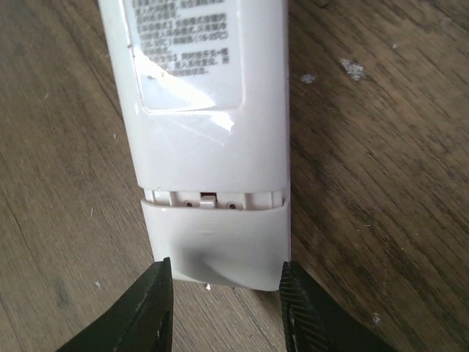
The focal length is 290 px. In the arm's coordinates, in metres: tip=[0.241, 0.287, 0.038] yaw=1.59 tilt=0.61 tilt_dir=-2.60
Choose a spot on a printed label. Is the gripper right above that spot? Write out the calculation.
Printed label: at (185, 39)
Spot straight below the gripper: (243, 274)
Error right in the image ≈ -0.006 m
Error up in the image ≈ 0.070 m
Image right, in the arm's axes = (cos(yaw), sin(yaw)) = (cos(1.59), sin(1.59)) = (-0.019, 1.000)
Image up, in the arm's axes = (-sin(yaw), cos(yaw)) = (-1.000, -0.019)
Move = error right · image right + error up · image up = -0.006 · (-0.019, 1.000) + 0.070 · (-1.000, -0.019) = (-0.070, -0.007) m
Target = tip + move = (0.241, 0.287) + (-0.070, -0.007) = (0.171, 0.280) m
Distance to move = √((-0.070)² + (-0.007)²) = 0.070 m
Lined up (within 0.02 m)? 0.070 ≥ 0.02, so no
